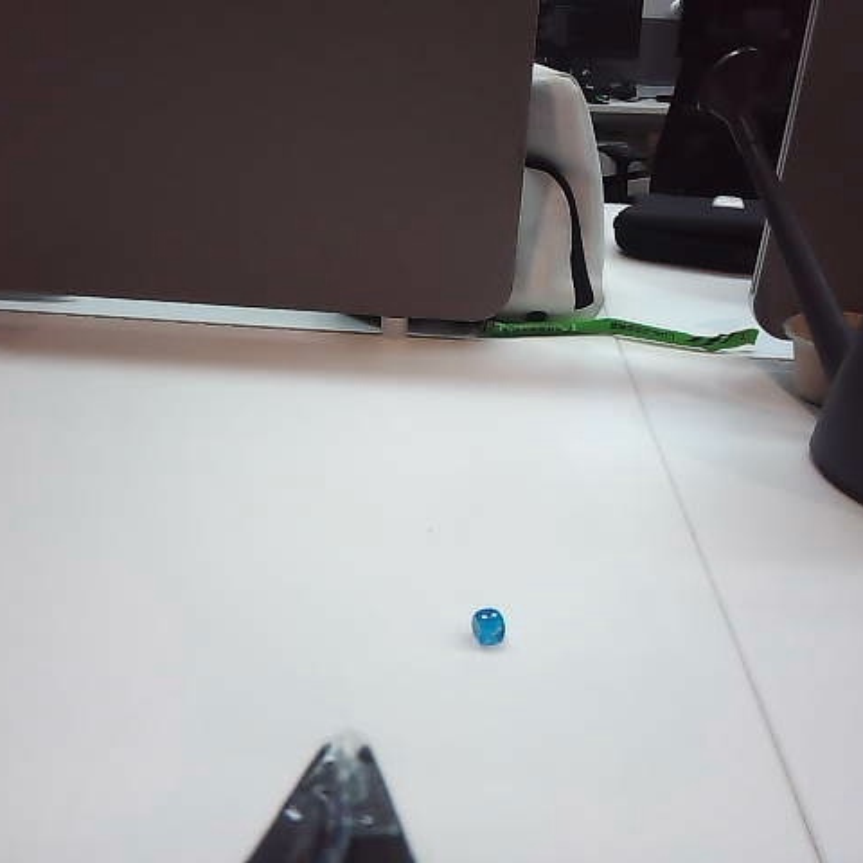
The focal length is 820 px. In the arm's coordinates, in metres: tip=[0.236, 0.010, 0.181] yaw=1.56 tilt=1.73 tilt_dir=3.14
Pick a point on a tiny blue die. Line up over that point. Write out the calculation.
Tiny blue die: pixel (489, 628)
Where the gripper would land: below the image
Offset right in the image ~ 0.038 m
Offset up in the image ~ 0.222 m
Image right, in the arm's axes = (cos(yaw), sin(yaw)) = (cos(1.56), sin(1.56)) = (0.011, 1.000)
Image up, in the arm's axes = (-sin(yaw), cos(yaw)) = (-1.000, 0.011)
Move = offset right * image right + offset up * image up = 0.038 * (0.011, 1.000) + 0.222 * (-1.000, 0.011) = (-0.222, 0.040) m
Target = tip + move = (0.236, 0.010) + (-0.222, 0.040) = (0.014, 0.050) m
Length of the move = sqrt((-0.222)**2 + 0.040**2) = 0.226 m
Already lined up (within 0.02 m)? 0.226 >= 0.02, so no
